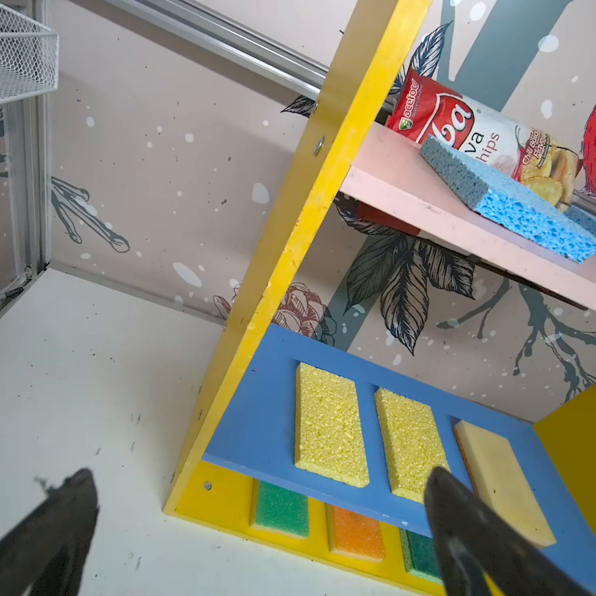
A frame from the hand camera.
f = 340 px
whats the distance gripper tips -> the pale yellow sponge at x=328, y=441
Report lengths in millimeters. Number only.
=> 282
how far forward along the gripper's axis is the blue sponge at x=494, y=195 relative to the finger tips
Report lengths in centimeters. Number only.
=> 12
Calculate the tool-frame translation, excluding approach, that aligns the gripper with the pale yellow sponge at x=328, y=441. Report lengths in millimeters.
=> right 76, down 200
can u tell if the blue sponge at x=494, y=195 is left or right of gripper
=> right
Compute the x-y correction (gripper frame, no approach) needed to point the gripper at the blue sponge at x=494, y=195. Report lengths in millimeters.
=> right 126, up 51
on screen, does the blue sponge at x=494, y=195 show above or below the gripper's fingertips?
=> above
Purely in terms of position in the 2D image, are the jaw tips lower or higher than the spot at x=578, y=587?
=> higher
